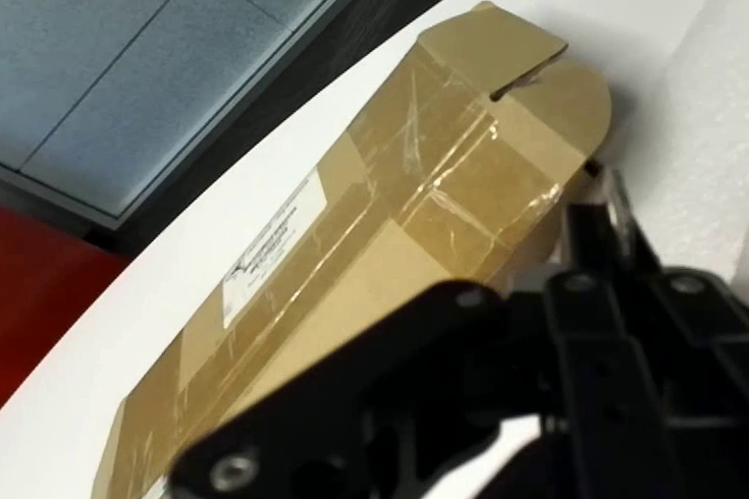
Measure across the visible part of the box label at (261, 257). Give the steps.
Physical size ≈ 7.7 cm
Opposite edges: (223, 305), (321, 184)
Apparent size = √((321 − 223)² + (305 − 184)²) = 156 px
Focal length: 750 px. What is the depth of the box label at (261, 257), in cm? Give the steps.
Distance = focal length × physical size / apparent size = 750 × 7.7 / 156 = 37.0 cm
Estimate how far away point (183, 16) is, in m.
2.534
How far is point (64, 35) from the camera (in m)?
2.463
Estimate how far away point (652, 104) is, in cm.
29.5
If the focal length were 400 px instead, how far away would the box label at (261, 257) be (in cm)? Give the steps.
Distance = focal length × physical size / apparent size = 400 × 7.7 / 156 = 19.7 cm
